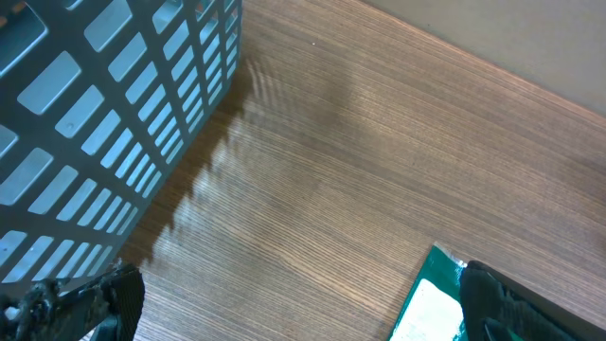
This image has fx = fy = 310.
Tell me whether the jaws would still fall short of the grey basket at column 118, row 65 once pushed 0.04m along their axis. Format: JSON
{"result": true}
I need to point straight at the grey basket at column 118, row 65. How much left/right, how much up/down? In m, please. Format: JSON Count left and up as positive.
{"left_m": 0.095, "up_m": 0.052}
